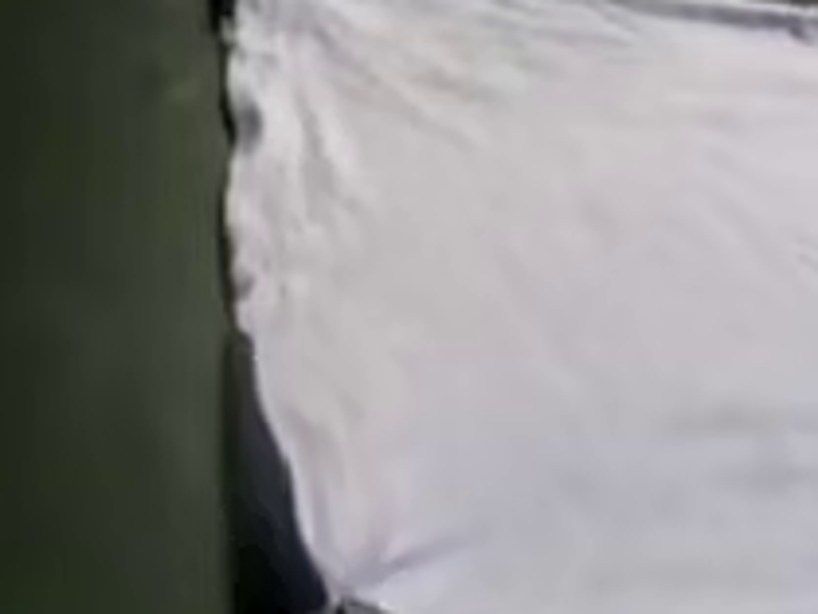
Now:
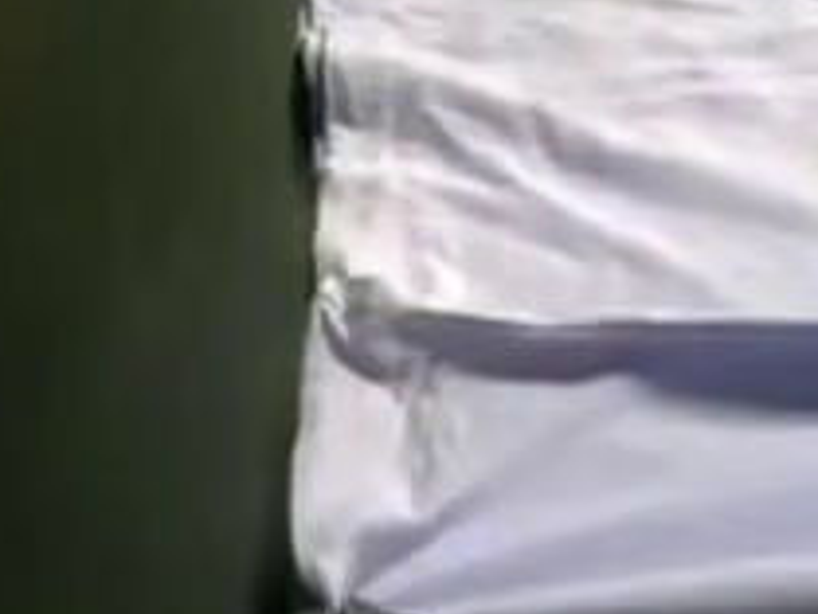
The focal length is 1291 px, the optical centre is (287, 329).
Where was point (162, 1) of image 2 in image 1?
out of view
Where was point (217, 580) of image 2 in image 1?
out of view
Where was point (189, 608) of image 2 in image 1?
out of view
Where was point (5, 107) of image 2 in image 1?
out of view
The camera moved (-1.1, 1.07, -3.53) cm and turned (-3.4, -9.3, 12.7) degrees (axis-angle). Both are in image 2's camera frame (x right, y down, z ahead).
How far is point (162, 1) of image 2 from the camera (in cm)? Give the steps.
Match in image 1: out of view, so can't triangulate
Depth by eye ≈ 47.2 cm
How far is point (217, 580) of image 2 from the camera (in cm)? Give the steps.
Match in image 1: out of view, so can't triangulate
Depth by eye ≈ 25.2 cm
